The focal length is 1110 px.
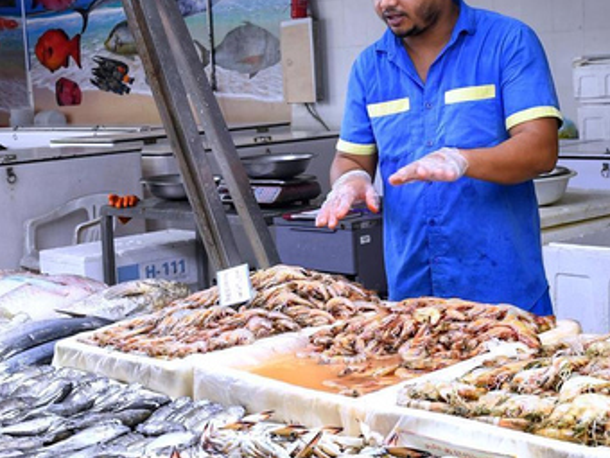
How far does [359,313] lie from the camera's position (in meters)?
3.14

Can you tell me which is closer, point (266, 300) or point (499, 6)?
point (266, 300)

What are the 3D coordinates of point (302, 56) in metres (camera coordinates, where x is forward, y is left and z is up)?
(11.80, 0.03, 1.84)

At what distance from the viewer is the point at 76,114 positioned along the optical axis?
15.4 m

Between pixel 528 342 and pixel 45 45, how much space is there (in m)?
13.9

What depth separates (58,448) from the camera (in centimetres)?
243

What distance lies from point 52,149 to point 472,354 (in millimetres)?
4832

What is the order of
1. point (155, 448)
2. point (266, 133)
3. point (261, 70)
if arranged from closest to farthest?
point (155, 448)
point (266, 133)
point (261, 70)

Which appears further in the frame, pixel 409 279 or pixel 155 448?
pixel 409 279

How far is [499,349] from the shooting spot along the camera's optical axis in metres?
2.68

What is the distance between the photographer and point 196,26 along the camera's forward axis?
519 inches

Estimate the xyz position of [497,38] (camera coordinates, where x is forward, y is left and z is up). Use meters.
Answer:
(3.48, -0.60, 0.59)

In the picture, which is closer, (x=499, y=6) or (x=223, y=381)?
(x=223, y=381)

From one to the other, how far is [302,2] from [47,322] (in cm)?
886

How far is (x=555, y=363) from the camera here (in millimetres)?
2410

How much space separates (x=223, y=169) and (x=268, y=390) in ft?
3.68

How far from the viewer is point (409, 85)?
11.9ft

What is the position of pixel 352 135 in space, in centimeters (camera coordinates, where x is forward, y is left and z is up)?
(384, -16, 32)

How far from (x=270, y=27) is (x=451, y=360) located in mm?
10147

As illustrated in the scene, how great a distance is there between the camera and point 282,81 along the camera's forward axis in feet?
40.6

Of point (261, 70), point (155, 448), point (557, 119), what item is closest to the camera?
point (155, 448)

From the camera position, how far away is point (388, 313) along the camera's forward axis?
3056mm

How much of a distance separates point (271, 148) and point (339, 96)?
13.0 ft
